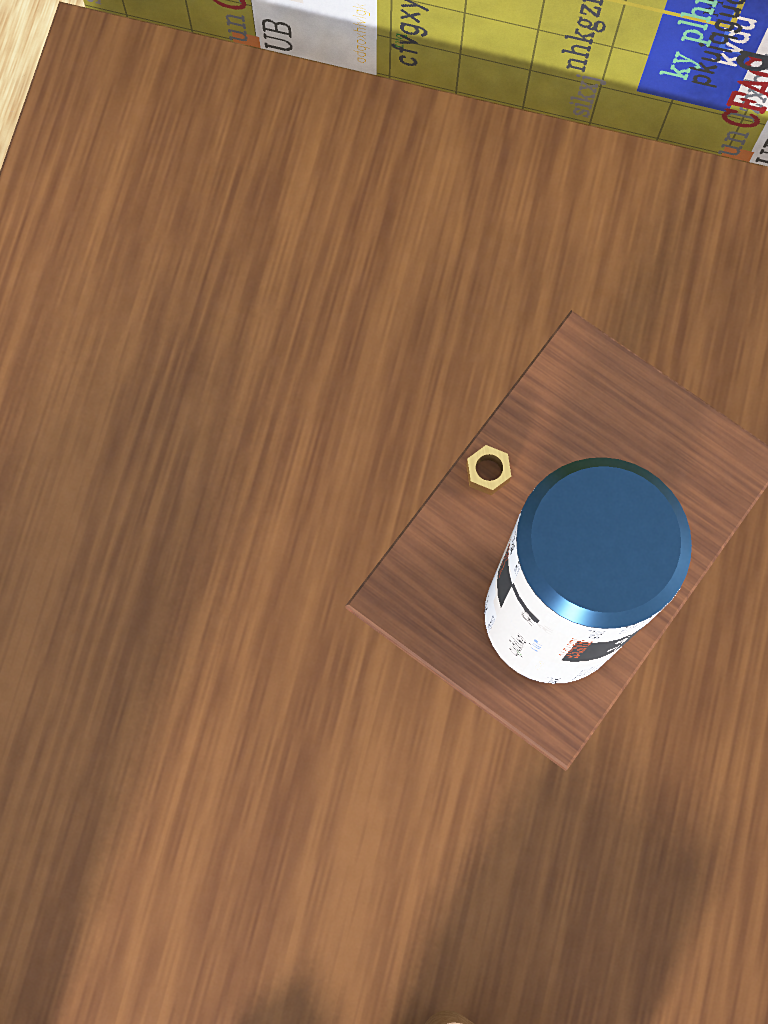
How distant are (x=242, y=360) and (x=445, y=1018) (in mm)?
383

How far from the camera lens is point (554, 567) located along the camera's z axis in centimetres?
43.7

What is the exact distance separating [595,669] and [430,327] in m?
0.36

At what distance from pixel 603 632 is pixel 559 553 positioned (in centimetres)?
2.8

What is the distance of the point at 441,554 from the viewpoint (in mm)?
575

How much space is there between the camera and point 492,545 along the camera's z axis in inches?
22.68

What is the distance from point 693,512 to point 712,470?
19mm

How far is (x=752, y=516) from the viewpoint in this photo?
2.768ft

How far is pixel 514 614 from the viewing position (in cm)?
48.7

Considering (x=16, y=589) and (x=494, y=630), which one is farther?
(x=16, y=589)

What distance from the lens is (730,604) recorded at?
2.727ft

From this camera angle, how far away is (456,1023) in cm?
71.0

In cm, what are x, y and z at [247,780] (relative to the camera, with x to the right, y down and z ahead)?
(-7.5, 14.7, 80.5)

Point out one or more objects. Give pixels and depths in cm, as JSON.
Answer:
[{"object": "can", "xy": [586, 568], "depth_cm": 43.7}]

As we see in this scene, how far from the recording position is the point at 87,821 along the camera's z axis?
0.80 m

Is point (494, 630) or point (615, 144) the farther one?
point (615, 144)

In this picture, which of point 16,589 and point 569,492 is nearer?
point 569,492

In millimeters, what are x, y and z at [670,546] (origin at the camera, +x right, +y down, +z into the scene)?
(86, 10, 439)
